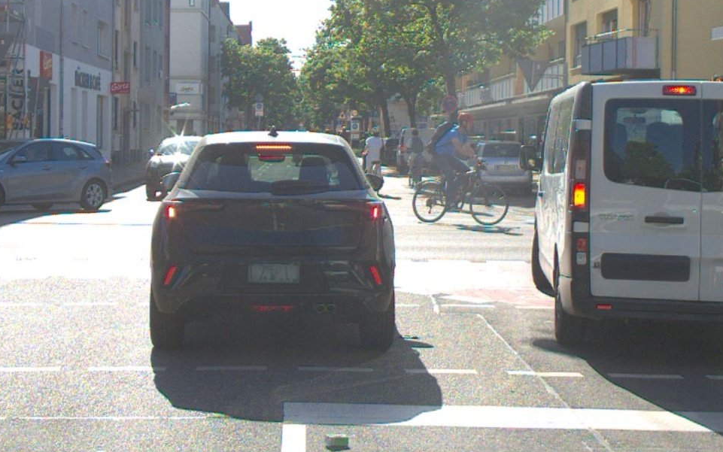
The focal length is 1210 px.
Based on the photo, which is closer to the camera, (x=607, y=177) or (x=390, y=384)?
(x=390, y=384)

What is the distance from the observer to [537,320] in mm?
10490

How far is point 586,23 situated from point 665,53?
9.29 metres

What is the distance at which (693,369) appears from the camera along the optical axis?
852 centimetres

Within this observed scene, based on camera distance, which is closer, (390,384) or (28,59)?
(390,384)

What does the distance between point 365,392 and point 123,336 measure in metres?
2.36

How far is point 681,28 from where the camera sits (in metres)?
35.6

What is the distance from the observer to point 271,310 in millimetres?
8263

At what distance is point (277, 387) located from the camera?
7.80 meters

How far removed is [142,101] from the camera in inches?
2306

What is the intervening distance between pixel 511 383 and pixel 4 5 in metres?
29.6

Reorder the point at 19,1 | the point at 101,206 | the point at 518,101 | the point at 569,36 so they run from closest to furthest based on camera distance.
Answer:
1. the point at 101,206
2. the point at 19,1
3. the point at 569,36
4. the point at 518,101

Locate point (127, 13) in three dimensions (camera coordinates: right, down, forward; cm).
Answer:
(-1101, -950, 5641)

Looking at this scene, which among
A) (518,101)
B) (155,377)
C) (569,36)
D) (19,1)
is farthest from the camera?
(518,101)

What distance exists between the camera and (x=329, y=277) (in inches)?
327

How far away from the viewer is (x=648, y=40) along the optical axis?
3594cm

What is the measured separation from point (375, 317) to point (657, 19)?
2966cm

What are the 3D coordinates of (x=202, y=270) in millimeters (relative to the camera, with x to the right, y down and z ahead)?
(-1081, 286, 8265)

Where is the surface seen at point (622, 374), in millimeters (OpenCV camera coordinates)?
(1739, 934, 8268)

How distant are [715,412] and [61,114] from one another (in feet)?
114

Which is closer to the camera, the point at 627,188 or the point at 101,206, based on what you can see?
the point at 627,188

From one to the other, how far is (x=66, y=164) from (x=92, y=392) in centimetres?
1761

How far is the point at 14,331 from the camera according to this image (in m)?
9.55
